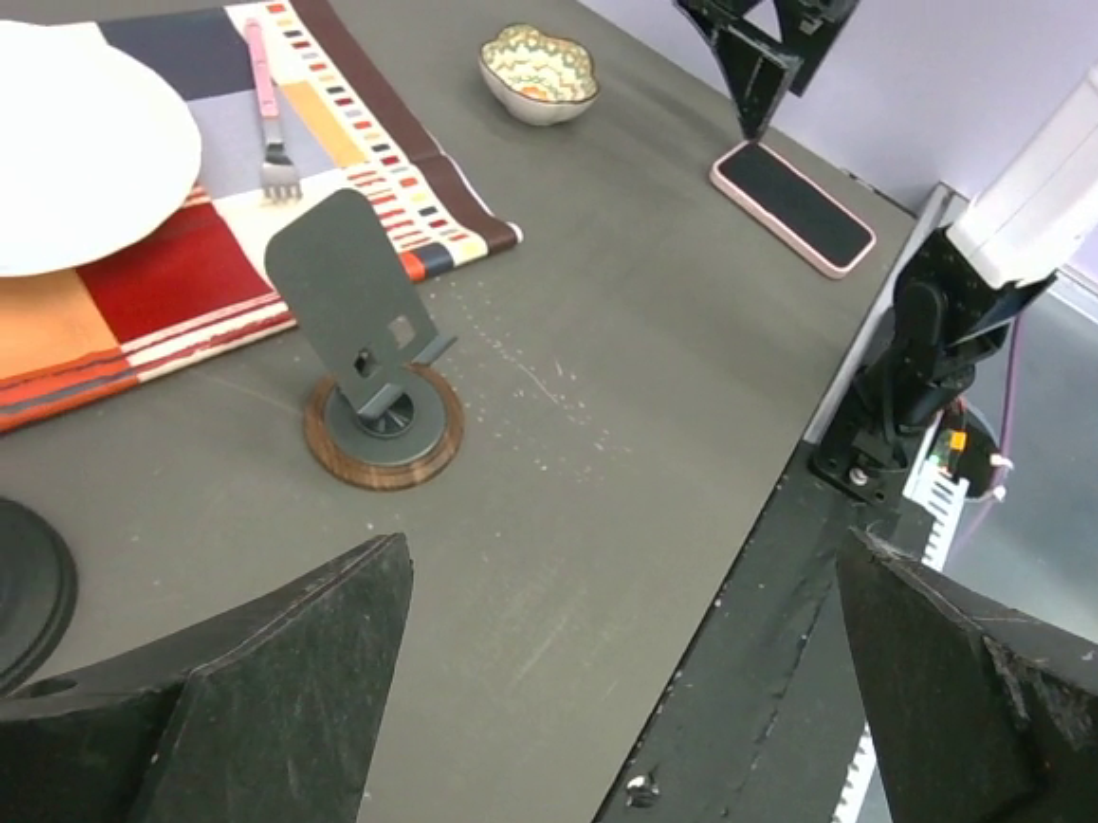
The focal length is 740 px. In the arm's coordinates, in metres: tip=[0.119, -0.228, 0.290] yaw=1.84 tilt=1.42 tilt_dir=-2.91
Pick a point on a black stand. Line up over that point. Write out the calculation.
Black stand: at (35, 558)
Where the gripper would land: (482, 765)
Offset right in the image ≈ -0.226 m
Offset up in the image ≈ 0.078 m
Image right, in the arm's axes = (cos(yaw), sin(yaw)) = (cos(1.84), sin(1.84)) = (-0.266, 0.964)
Image up, in the arm's axes = (-sin(yaw), cos(yaw)) = (-0.964, -0.266)
Move = offset right * image right + offset up * image up = -0.226 * (-0.266, 0.964) + 0.078 * (-0.964, -0.266) = (-0.015, -0.239) m
Target = tip + move = (0.119, -0.228) + (-0.015, -0.239) = (0.104, -0.467) m
Distance to move = sqrt((-0.015)^2 + (-0.239)^2) = 0.239 m
Lined up before the move (within 0.02 m)? 0.239 >= 0.02, so no
